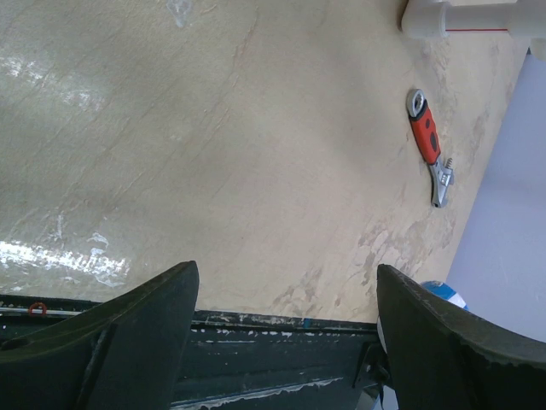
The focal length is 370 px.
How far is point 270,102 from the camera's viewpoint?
0.290m

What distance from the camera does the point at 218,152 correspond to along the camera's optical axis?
26.8 cm

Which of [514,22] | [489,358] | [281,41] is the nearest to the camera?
[489,358]

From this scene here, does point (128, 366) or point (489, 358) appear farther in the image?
point (128, 366)

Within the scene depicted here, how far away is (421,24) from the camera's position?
1.208ft

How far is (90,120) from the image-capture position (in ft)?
0.668

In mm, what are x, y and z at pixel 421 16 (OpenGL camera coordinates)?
(154, 195, -367)

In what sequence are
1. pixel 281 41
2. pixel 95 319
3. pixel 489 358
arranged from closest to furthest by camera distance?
pixel 489 358 → pixel 95 319 → pixel 281 41

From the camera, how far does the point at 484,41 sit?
0.593 meters

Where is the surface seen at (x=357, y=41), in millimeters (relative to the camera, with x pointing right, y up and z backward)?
(81, 157, -347)

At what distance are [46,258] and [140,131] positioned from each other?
8.6 centimetres

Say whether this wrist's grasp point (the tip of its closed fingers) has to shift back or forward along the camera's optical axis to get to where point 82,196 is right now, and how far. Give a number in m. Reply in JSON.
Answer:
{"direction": "forward", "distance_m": 0.062}

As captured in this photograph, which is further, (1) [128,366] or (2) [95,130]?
(2) [95,130]

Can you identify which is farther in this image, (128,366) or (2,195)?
(2,195)

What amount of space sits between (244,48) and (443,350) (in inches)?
9.40

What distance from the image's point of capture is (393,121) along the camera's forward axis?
438 mm

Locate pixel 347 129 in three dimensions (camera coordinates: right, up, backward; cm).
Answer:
(7.7, 7.7, -37.3)

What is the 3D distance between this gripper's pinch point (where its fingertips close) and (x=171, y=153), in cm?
13.0

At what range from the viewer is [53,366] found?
64mm

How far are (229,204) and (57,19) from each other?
0.505 ft

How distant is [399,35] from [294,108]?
0.605 feet

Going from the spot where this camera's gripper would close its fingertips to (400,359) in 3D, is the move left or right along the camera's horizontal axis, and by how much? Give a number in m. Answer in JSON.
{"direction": "right", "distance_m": 0.033}

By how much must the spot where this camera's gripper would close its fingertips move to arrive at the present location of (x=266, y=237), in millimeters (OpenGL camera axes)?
(-10, -3, -178)

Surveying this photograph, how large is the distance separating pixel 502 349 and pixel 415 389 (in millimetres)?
38

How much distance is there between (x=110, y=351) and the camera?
0.082m

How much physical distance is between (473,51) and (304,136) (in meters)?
0.428

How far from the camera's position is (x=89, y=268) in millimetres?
224
